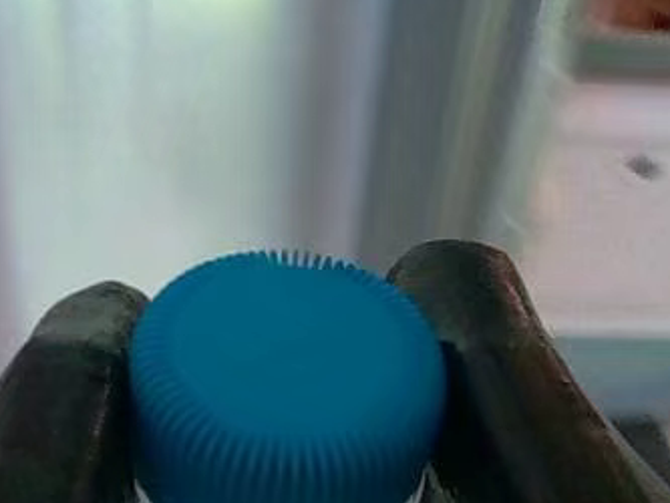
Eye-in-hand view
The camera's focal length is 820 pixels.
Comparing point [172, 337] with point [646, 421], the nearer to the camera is point [172, 337].
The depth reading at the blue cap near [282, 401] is 70 millimetres.
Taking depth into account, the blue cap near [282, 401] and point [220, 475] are 8 millimetres apart.
